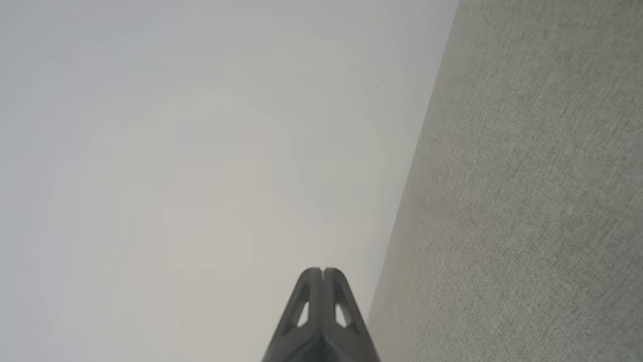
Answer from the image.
Operator: Verify: the spot at (479,192) has smaller depth from the camera than the spot at (590,102). (Y/N)
Robot: N
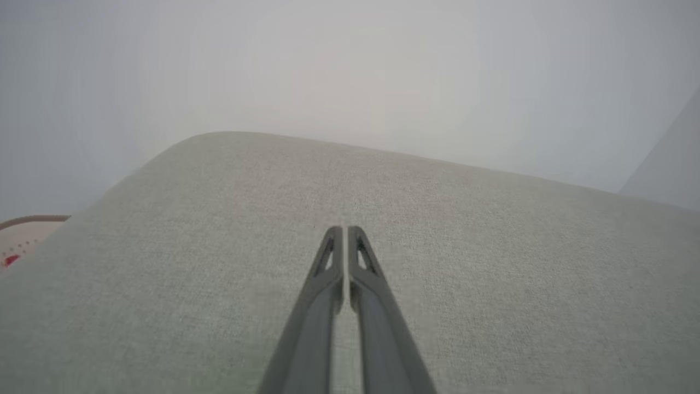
Operator: Verify: the spot at (63,259) has smaller depth from the camera than the spot at (150,177). (Y/N)
Robot: Y
